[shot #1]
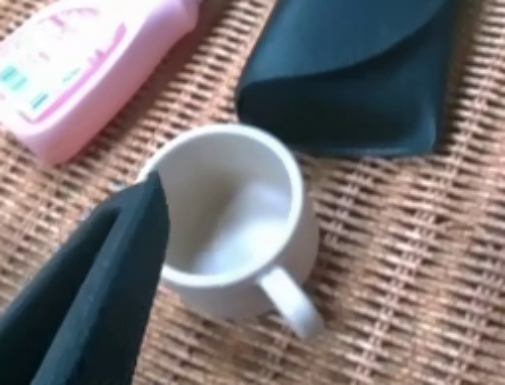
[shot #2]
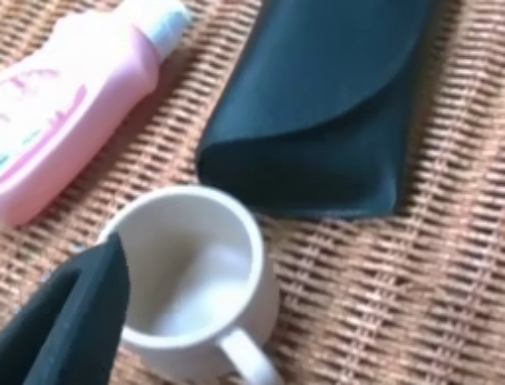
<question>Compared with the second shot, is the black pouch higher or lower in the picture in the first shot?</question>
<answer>Higher</answer>
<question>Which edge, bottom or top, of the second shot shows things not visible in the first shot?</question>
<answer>Top</answer>
